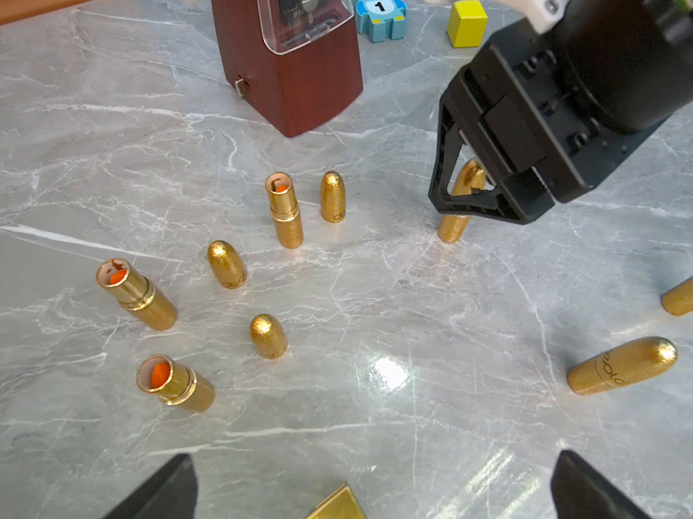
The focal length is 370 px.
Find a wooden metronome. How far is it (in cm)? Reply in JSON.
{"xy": [281, 2], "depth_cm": 25.1}
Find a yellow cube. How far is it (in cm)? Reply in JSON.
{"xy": [466, 25], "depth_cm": 37.2}
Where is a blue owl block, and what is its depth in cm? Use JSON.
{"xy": [379, 7], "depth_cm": 38.4}
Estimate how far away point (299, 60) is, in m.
0.28
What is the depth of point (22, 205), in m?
0.27
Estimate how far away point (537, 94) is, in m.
0.14
